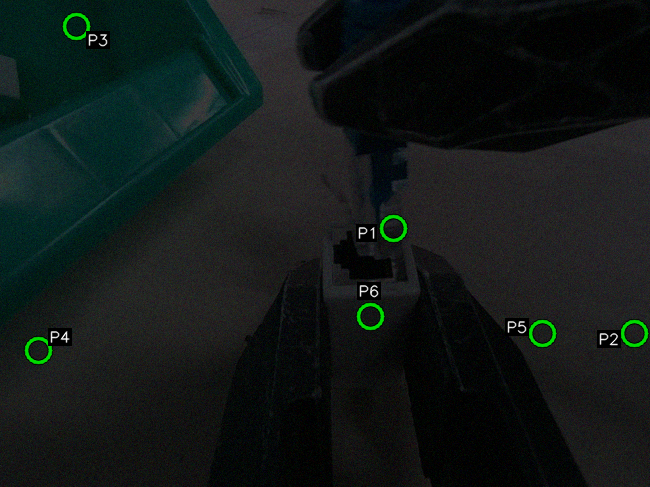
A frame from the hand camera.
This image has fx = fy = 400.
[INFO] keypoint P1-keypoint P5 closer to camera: keypoint P1
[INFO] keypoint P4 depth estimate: 9 cm
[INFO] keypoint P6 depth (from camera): 7 cm
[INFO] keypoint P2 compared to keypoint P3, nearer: keypoint P2
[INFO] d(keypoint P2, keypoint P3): 19 cm
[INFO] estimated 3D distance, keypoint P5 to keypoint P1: 6 cm
